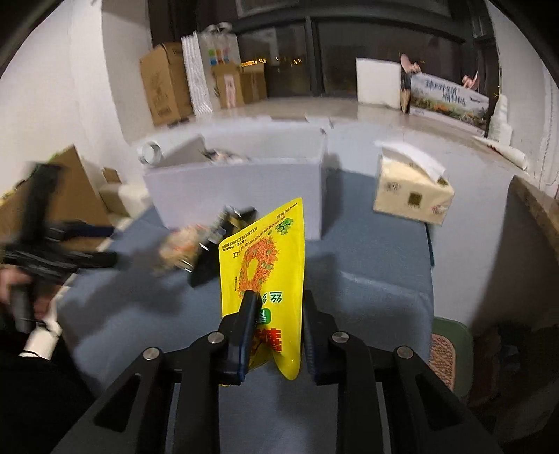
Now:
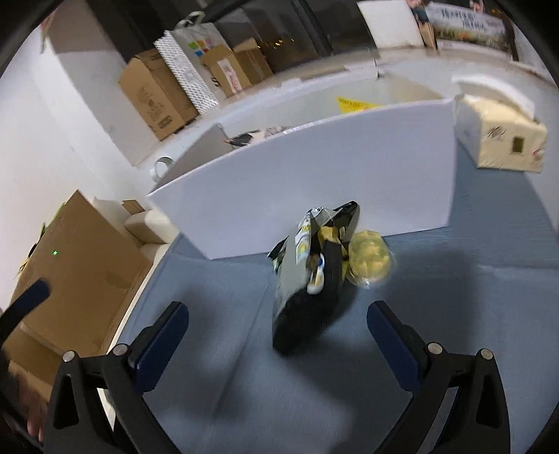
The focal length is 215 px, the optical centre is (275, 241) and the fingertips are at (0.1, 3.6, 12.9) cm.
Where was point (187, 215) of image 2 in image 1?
[159, 197]
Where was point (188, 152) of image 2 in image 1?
[174, 153]
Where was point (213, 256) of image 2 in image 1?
[169, 225]
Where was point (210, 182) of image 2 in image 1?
[181, 179]
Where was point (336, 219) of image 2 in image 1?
[240, 215]
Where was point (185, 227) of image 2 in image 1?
[158, 201]
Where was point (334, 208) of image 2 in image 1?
[240, 210]
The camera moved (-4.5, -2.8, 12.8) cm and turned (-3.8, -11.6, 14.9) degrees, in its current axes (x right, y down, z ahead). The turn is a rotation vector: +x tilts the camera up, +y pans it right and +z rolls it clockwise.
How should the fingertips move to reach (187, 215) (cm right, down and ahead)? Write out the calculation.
Same point in image 1: (159, 197)
Lens distortion: too large to triangulate
Depth by eye: about 21.1 cm
Right of the camera: about -9.2 cm
Down from the camera: about -2.7 cm
From the fingertips = (right, down, depth) - fingertips = (-9.2, -2.7, 21.1) - (0.1, 3.6, 12.9) = (-9.3, -6.3, 8.2) cm
Between the fingers? no
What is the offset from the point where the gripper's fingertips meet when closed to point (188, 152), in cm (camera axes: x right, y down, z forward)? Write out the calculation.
Same point in image 1: (174, 153)
Lens distortion: too large to triangulate
Depth by eye: about 26.3 cm
Right of the camera: about -12.2 cm
Down from the camera: about -12.3 cm
From the fingertips = (right, down, depth) - fingertips = (-12.2, -12.3, 26.3) - (0.1, 3.6, 12.9) = (-12.3, -15.9, 13.4) cm
Between the fingers? no
